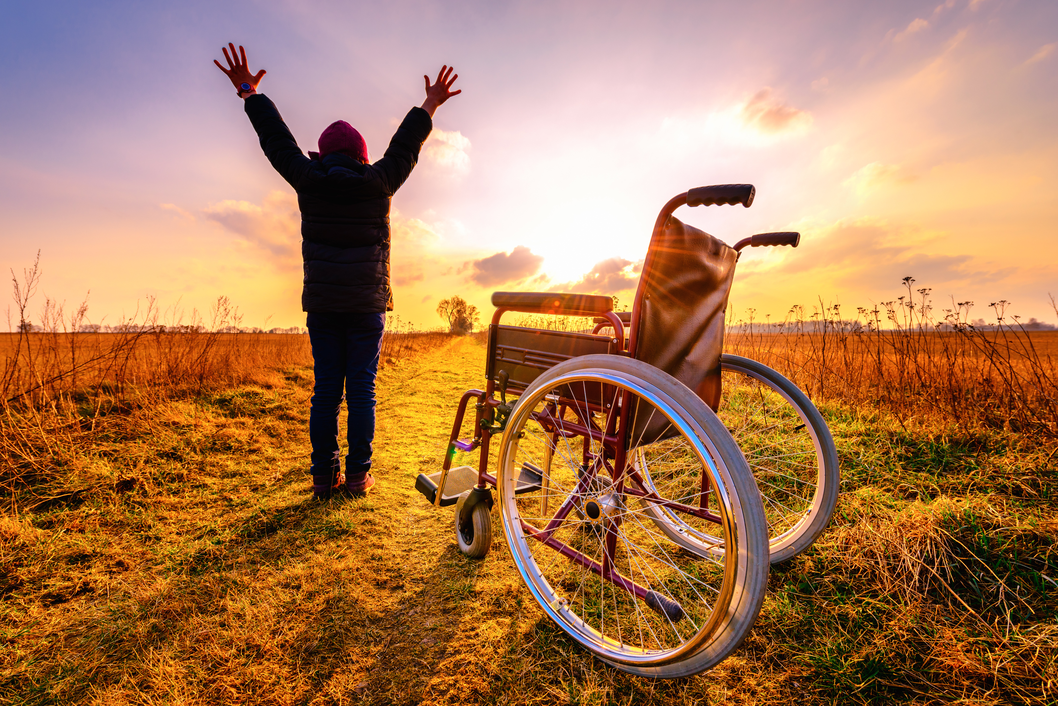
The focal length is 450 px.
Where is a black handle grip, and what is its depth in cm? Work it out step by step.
Position in the image: (722, 195)
Edges: (687, 197), (756, 193)
Apparent span = √((756 − 687)² + (197 − 193)²) = 69 px
Real span ≈ 10.7 cm
Depth = focal length × real span / apparent span = 450 × 10.7 / 69 = 69.8 cm
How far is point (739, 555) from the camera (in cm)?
59.2
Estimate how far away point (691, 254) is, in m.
0.798
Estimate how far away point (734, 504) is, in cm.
59.2
